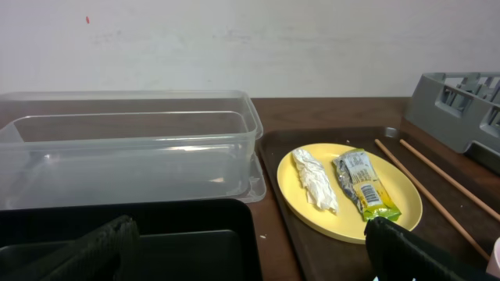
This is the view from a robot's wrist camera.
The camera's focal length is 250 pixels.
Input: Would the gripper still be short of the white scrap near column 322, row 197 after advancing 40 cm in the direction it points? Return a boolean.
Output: false
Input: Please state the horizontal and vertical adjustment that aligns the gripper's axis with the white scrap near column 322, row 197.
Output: 8.7 cm to the right / 13.0 cm down
